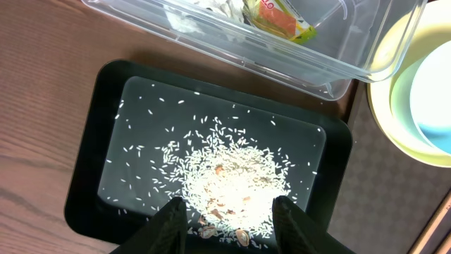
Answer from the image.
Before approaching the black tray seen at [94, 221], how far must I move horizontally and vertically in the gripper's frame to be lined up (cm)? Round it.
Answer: left: 15 centimetres; down: 14 centimetres
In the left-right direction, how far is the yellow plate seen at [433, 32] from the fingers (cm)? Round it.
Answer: right: 24 centimetres
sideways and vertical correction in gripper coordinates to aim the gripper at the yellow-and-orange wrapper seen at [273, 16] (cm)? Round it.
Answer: right: 5 centimetres; up: 7 centimetres
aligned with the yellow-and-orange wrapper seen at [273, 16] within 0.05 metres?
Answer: no
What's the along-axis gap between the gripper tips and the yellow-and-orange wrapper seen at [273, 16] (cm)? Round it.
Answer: approximately 21 centimetres
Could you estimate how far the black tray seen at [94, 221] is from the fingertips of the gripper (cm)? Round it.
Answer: approximately 24 centimetres
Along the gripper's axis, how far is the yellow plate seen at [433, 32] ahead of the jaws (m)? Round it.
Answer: approximately 0.21 metres
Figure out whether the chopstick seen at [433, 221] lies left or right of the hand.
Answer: right
